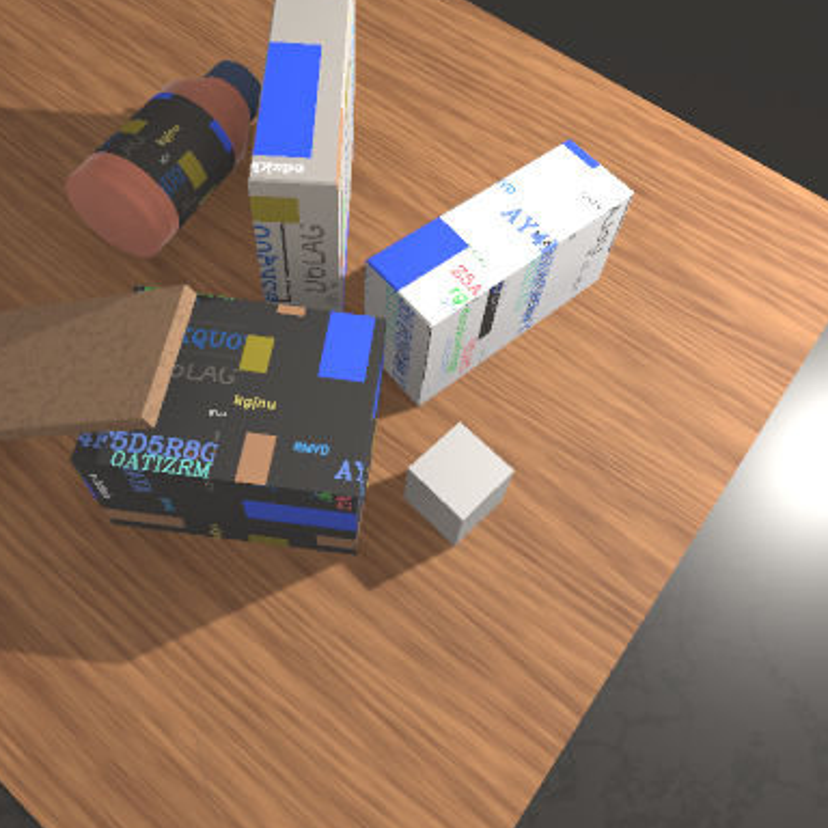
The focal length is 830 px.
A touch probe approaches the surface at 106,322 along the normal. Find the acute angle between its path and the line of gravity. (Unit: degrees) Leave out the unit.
24
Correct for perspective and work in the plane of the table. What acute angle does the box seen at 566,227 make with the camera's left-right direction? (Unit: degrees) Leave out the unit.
40
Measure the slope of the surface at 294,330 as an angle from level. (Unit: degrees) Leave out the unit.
0
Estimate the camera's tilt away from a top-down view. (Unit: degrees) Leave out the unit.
28
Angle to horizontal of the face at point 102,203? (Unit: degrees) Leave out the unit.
90
